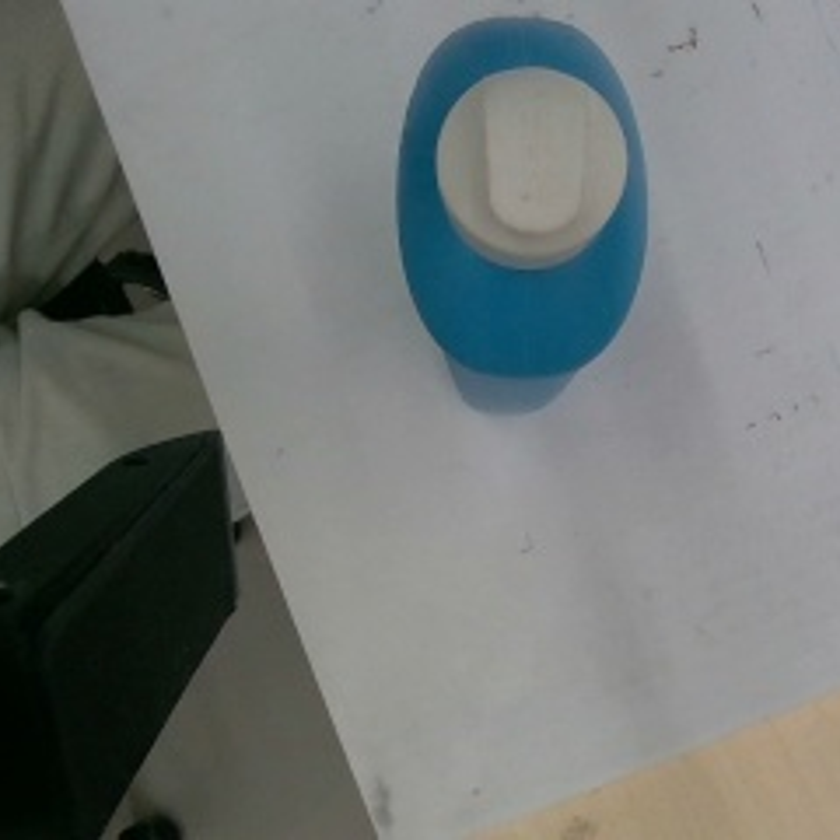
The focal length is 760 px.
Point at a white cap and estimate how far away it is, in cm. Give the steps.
Location: (533, 145)
Edges: (532, 68), (532, 267)
Apparent span = 267 - 68 = 199 px
Physical span: about 3.2 cm
Depth = focal length * physical span / apparent span = 760 * 3.2 / 199 = 12.2 cm
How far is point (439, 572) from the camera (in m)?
0.32
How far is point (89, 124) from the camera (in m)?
0.47
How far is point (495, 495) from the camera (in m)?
0.32
